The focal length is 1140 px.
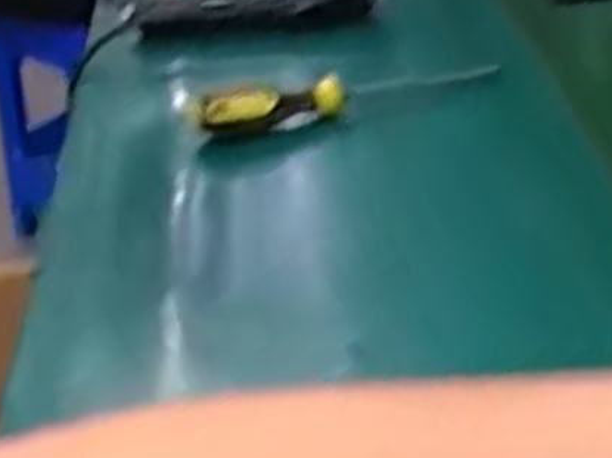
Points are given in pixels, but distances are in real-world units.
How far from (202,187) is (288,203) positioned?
7.5 centimetres

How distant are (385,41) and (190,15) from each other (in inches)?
6.67

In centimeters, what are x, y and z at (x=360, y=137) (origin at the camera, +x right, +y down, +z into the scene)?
(3.9, -6.4, 80.5)

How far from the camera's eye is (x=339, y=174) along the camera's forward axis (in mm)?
835

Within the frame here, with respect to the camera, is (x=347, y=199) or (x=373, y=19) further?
(x=373, y=19)

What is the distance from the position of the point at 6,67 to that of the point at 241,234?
144.3 cm

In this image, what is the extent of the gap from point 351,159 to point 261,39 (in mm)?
141

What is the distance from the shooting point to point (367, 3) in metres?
0.962

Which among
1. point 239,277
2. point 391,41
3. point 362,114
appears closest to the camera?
point 362,114

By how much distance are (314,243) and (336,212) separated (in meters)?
0.037

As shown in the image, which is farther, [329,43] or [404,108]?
[329,43]

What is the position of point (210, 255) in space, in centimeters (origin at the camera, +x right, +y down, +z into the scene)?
(-7.1, 2.0, 85.7)

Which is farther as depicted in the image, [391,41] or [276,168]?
[391,41]

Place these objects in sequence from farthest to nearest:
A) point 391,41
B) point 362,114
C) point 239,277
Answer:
point 391,41, point 239,277, point 362,114

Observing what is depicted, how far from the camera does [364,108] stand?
78.2 cm

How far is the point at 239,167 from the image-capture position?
0.798m

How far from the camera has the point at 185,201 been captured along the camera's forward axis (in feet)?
2.640

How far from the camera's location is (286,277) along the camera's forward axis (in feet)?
2.959

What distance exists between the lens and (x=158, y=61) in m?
0.934

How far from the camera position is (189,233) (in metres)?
0.834

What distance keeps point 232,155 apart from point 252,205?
2.14 inches

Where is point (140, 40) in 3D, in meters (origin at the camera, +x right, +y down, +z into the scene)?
(-0.131, -0.150, 0.925)

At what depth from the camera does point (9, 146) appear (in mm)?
2539
